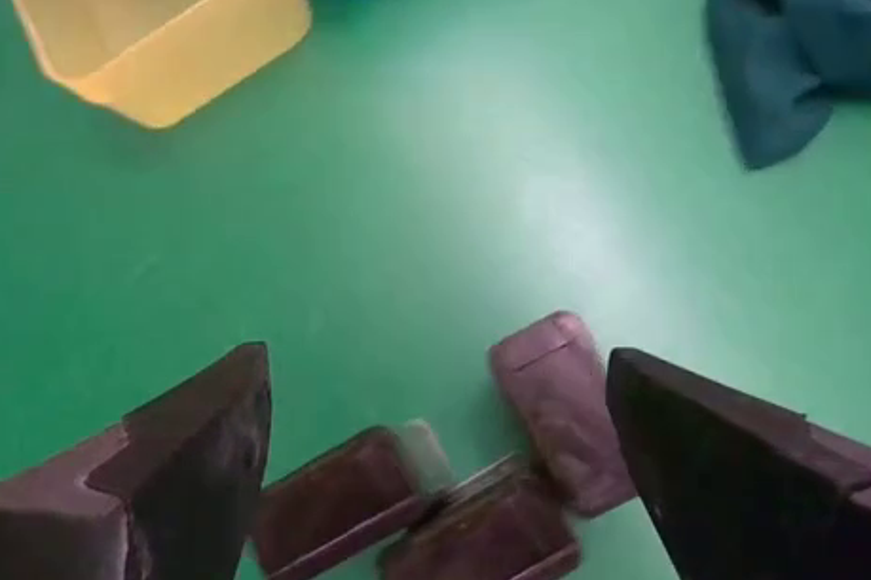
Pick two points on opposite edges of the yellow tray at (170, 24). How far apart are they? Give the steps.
Physical size ≈ 13.4 cm
Edge pixels: (23, 24), (308, 24)
Size in the image = 308 - 23 = 285 px
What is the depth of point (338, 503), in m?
0.19
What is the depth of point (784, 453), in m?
0.07
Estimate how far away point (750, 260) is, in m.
0.26
